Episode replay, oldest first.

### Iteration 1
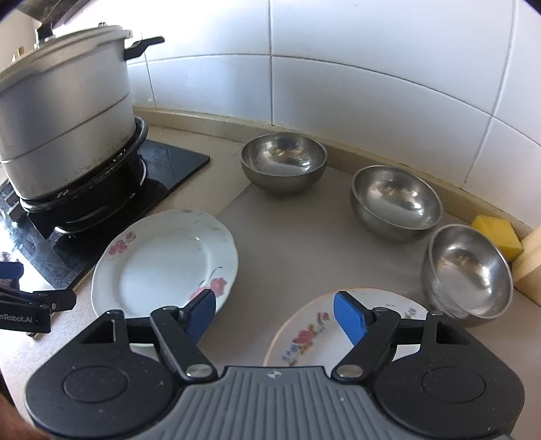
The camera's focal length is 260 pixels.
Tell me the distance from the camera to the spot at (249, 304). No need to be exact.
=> 235mm
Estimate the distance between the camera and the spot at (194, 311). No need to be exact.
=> 101mm
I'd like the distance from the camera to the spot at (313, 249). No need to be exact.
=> 280mm
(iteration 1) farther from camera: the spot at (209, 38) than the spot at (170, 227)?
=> yep

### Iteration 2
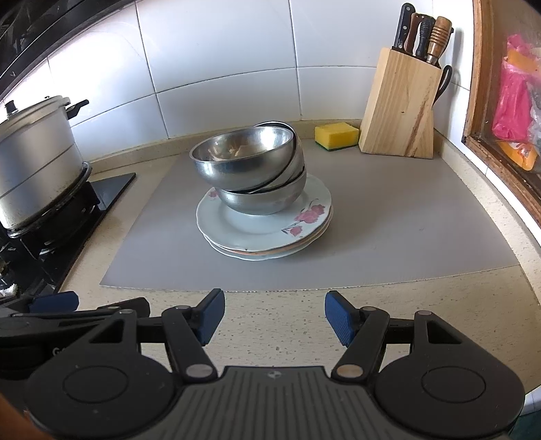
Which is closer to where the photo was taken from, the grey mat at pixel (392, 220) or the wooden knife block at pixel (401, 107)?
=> the grey mat
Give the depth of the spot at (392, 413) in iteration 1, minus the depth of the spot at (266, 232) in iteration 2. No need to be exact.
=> -257mm
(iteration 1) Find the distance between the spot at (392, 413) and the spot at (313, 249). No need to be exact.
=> 245mm
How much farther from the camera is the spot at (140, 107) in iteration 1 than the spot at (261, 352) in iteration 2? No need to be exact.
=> 349mm
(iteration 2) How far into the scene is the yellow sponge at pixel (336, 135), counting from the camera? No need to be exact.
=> 474mm
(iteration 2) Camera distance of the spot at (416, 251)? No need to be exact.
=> 274mm
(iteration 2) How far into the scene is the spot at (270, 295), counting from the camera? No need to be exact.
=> 258mm
